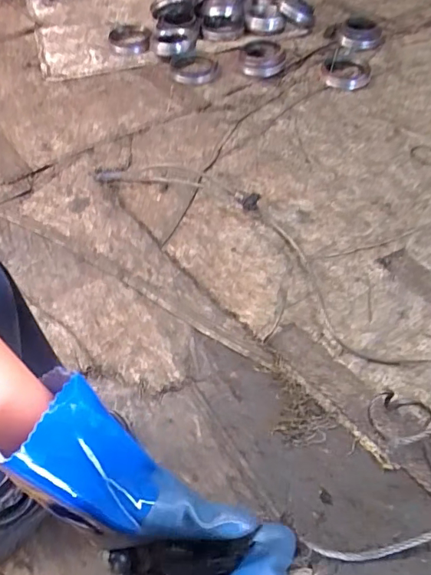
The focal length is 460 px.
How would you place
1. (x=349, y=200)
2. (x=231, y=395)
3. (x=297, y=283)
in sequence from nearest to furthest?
(x=231, y=395), (x=297, y=283), (x=349, y=200)

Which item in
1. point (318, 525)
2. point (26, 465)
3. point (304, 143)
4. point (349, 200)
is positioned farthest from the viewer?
point (304, 143)

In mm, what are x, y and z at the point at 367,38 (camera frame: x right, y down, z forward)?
(482, -788, 1444)

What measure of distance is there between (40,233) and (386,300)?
76.2cm

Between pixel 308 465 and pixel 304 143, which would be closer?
pixel 308 465

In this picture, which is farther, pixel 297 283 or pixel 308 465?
pixel 297 283

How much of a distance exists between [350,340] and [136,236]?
504 millimetres

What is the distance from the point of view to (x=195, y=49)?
155.2cm

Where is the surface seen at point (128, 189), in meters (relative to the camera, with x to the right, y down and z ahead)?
(-0.215, -0.241, 1.126)

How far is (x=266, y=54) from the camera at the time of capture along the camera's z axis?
4.893ft

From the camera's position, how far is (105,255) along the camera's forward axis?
98.5 centimetres

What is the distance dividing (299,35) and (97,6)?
3.068 feet

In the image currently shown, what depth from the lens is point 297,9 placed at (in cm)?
151.8

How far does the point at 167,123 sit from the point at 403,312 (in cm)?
79.9

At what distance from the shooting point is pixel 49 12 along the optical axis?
1882 mm

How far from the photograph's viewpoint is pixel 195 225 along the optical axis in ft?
3.396

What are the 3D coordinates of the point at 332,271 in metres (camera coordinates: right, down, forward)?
(0.241, -0.032, 0.941)

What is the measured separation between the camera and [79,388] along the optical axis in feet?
1.020

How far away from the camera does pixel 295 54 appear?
1.475 m

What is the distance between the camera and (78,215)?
1082 millimetres

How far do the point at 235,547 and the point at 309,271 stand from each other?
645 millimetres

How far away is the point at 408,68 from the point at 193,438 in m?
1.288

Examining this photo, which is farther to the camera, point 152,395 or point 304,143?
point 304,143
